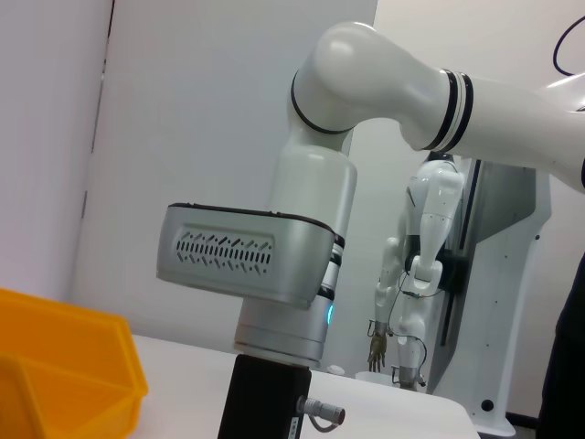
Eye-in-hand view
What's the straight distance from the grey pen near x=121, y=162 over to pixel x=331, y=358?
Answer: no grey pen in view
What distance is pixel x=26, y=54 from the camera at?
Answer: 2.2 feet
Check whether the camera can see a yellow bin.
Answer: yes
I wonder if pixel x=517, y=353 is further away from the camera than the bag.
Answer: can't see any bag
Find the depth of pixel x=500, y=305.
Answer: 6.7 feet
